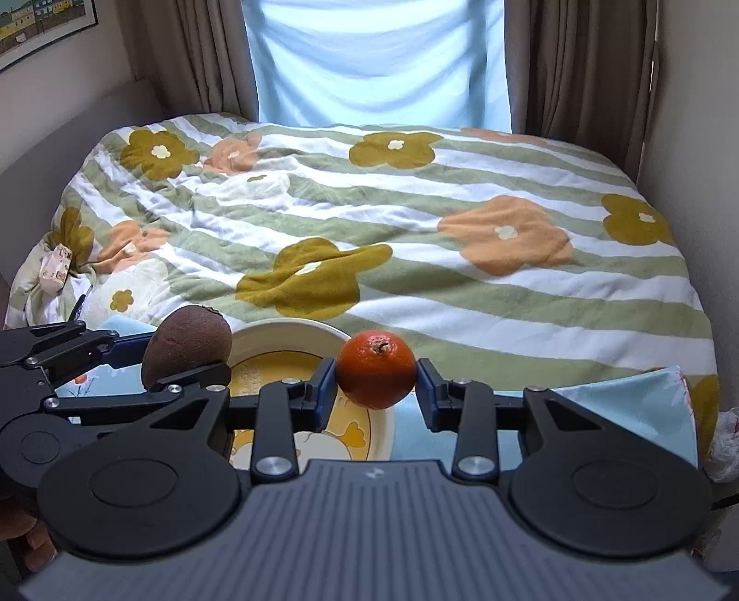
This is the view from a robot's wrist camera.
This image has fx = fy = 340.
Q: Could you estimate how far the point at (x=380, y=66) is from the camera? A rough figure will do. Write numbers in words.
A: forty-eight inches
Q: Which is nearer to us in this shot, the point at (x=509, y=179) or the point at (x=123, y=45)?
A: the point at (x=509, y=179)
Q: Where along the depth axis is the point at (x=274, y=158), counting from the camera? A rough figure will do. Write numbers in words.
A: forty inches
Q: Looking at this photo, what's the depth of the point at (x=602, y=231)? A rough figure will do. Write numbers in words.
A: twenty-six inches
